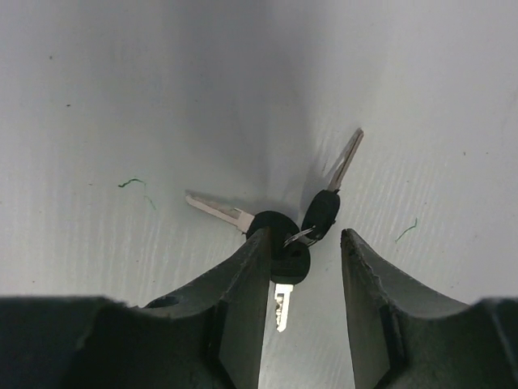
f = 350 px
What's the horizontal offset of the thin key blade at pixel <352, 146> from the tool tip in this view? Report lengths in cm. Right: 2.2 cm.
What's the remaining forward stroke to the thin key blade at pixel <352, 146>? Report lengths in cm. 4.1 cm.
